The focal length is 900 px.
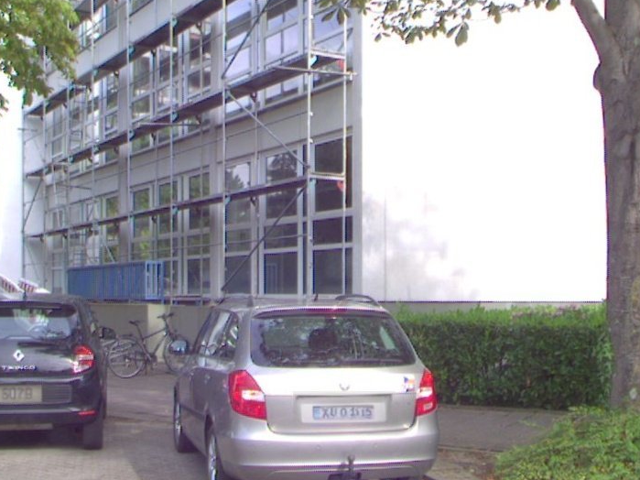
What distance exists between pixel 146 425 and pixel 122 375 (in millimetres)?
5460

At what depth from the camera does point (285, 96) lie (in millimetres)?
18593

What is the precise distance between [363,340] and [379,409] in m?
1.86

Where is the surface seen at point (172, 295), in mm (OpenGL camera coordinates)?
(-3680, -1325, -22151)

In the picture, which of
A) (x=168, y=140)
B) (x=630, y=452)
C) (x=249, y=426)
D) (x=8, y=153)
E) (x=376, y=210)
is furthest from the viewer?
(x=8, y=153)

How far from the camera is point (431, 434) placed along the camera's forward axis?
6183 millimetres

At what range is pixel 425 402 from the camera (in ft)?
20.0

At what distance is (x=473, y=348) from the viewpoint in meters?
11.8

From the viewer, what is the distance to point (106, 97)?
2646 centimetres

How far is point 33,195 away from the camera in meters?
30.5

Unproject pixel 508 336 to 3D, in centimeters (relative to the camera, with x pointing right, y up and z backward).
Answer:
(243, -121, -1174)

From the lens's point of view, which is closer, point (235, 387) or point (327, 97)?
point (235, 387)

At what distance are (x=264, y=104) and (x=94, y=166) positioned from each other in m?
9.52

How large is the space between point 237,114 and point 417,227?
617 centimetres

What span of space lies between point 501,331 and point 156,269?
13.1 meters

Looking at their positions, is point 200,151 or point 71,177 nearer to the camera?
point 200,151

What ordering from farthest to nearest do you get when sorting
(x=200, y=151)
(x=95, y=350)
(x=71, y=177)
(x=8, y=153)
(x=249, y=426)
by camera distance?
(x=8, y=153), (x=71, y=177), (x=200, y=151), (x=95, y=350), (x=249, y=426)

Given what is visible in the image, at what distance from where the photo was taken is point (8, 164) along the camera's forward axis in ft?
99.0

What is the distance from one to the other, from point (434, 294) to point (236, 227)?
17.0ft

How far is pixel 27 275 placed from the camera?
30.3 metres

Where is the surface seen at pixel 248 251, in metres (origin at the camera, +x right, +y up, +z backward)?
(-1.63, -0.25, -20.30)

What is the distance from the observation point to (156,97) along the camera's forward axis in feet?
76.7

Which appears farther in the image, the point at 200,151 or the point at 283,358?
the point at 200,151
